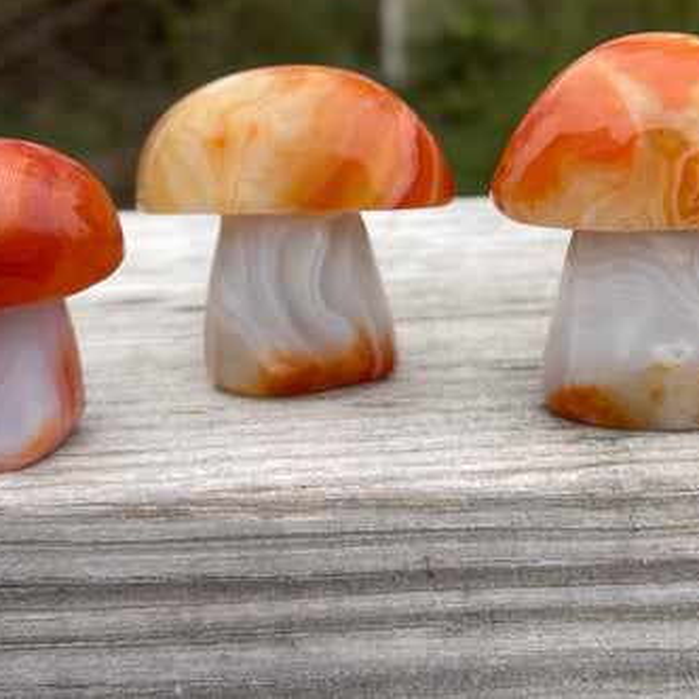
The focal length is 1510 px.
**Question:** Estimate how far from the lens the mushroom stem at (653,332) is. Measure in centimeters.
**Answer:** 21.6 cm

